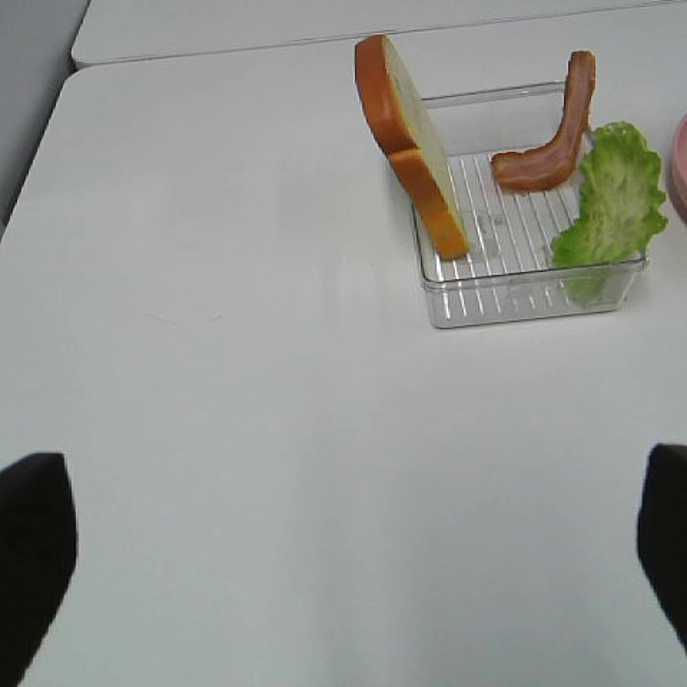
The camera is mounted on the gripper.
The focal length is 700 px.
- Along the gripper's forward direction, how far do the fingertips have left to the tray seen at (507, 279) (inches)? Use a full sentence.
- Counting only the direction the gripper points, the tray seen at (507, 279) is ahead of the jaw tips by 11.4 inches.
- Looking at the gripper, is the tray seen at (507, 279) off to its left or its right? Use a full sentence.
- With the gripper as reference, the tray seen at (507, 279) sits to the right.
